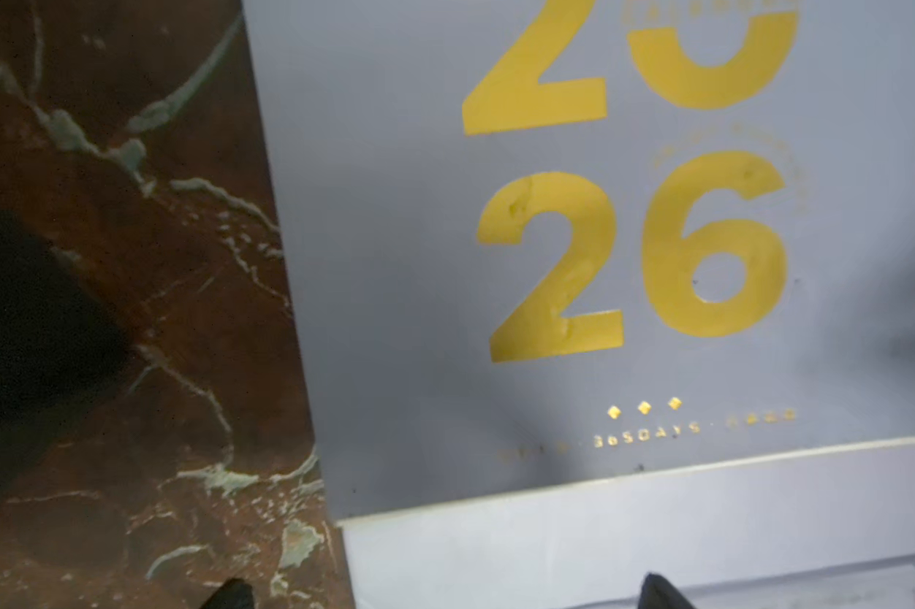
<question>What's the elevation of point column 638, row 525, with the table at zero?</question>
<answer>0.000 meters</answer>
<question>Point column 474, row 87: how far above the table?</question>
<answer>0.015 meters</answer>
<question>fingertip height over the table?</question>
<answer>0.034 meters</answer>
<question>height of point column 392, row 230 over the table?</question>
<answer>0.016 meters</answer>
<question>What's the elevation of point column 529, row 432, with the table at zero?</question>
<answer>0.015 meters</answer>
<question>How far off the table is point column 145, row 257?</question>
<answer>0.000 meters</answer>
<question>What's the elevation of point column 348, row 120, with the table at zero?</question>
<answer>0.016 meters</answer>
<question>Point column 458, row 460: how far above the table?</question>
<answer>0.016 meters</answer>
